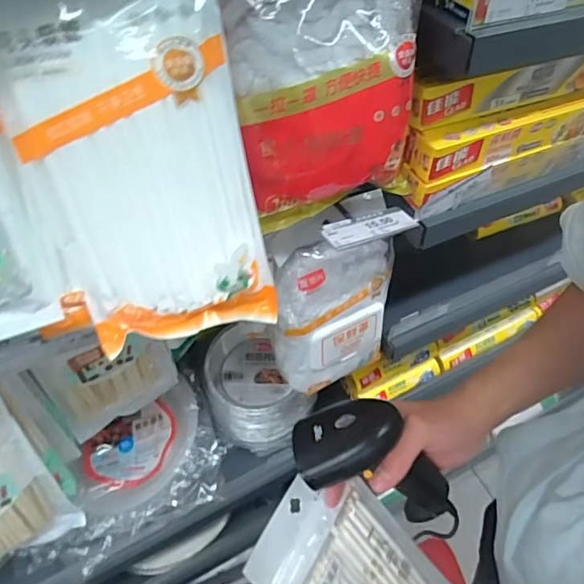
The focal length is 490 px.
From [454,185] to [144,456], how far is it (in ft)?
2.055

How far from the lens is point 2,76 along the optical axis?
1.007ft

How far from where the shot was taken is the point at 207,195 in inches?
14.70

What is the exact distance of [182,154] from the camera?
1.148 ft

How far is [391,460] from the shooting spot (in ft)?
1.407

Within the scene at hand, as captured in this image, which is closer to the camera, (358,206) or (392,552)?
(392,552)

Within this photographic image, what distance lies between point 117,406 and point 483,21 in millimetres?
681

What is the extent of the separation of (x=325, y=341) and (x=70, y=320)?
0.311 meters

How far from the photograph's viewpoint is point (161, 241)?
38.2 cm

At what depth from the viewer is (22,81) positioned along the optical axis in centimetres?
30.9

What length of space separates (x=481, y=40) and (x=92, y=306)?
1.266ft

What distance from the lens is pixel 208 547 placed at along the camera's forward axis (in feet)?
3.371

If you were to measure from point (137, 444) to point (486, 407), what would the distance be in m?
0.587

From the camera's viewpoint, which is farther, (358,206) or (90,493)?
(90,493)

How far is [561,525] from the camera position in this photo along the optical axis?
464 mm

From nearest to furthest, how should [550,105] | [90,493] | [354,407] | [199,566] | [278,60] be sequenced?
1. [278,60]
2. [354,407]
3. [550,105]
4. [90,493]
5. [199,566]

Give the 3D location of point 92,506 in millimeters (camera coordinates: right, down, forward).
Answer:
(-280, 295, 786)

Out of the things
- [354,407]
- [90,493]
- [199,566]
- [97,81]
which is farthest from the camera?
[199,566]

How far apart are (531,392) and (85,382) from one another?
53.5 cm

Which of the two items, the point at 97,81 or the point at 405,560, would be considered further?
the point at 405,560

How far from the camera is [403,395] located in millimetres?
943

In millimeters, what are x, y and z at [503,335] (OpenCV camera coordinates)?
(429, 83, 993)

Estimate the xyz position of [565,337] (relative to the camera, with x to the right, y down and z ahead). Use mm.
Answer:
(253, 40, 449)
